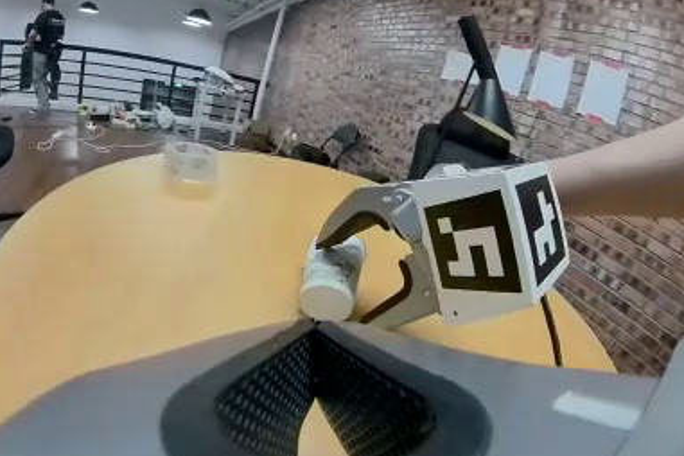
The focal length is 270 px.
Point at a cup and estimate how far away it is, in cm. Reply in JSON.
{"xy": [333, 275], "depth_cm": 27.0}
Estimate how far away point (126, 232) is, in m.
0.309
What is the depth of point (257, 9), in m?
4.795
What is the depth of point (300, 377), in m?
0.095
